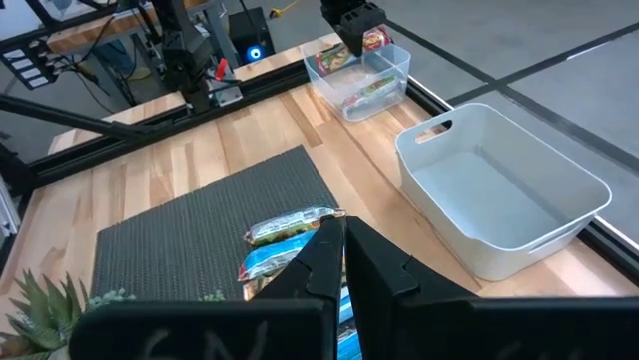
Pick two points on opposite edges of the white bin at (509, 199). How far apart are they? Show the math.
Actual size ≈ 15.4 cm
Edges: (439, 232), (535, 138)
Apparent size = sqrt((535 - 439)^2 + (232 - 138)^2) = 134 px
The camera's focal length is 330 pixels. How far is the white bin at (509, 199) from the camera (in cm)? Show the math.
Distance from the camera = focal length * actual size / apparent size = 330 * 15.4 / 134 = 37.9 cm
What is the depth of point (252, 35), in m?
1.904
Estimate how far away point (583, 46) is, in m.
2.031
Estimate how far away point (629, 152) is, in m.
1.429
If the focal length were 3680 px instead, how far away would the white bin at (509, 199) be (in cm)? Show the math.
Distance from the camera = focal length * actual size / apparent size = 3680 * 15.4 / 134 = 422.9 cm
